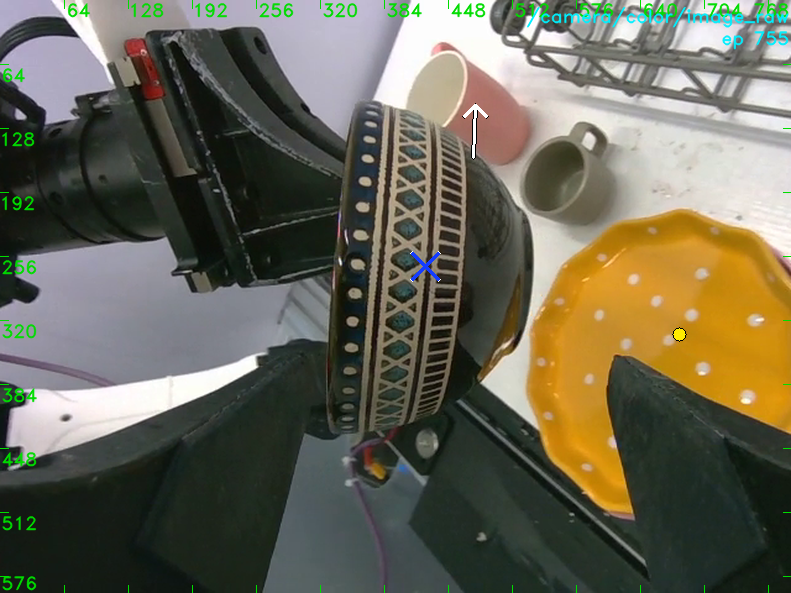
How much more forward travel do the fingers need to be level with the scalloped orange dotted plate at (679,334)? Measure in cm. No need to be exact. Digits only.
12
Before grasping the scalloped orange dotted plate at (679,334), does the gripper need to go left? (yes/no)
No
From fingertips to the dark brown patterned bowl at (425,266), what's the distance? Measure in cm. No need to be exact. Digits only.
3
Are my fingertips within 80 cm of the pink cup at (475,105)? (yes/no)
Yes
